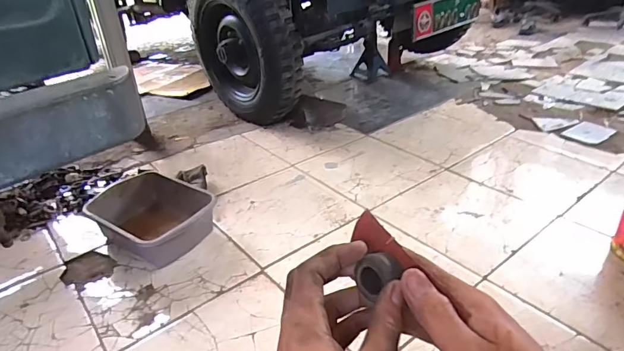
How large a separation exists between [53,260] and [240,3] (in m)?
1.065

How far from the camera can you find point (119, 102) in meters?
0.674

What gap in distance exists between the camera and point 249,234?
50.50 inches

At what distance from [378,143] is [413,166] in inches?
8.57

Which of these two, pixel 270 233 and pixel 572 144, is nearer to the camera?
pixel 270 233

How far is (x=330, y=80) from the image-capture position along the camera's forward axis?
8.112ft

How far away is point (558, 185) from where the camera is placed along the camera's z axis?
4.797 feet

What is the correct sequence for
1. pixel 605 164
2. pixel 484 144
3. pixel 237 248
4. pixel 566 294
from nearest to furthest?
pixel 566 294
pixel 237 248
pixel 605 164
pixel 484 144

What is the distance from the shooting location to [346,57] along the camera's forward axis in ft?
9.367

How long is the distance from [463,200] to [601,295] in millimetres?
467

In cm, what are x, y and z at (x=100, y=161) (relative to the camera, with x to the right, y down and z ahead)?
(-83.9, -5.5, 170.8)

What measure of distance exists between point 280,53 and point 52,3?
1015mm

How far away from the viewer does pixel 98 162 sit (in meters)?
1.700

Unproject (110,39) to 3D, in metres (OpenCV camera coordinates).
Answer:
(-0.749, -0.505, 1.605)

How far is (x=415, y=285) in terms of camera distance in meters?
0.249

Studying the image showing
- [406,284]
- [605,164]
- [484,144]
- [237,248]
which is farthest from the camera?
[484,144]

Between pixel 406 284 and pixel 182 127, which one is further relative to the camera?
pixel 182 127

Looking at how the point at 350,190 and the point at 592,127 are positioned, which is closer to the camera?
the point at 350,190

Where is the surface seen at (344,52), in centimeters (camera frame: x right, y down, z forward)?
(21.9, -81.8, 286.1)

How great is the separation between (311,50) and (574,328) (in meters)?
1.488

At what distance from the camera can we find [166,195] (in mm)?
1337

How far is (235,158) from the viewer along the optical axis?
1697mm

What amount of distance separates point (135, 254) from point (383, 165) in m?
0.914
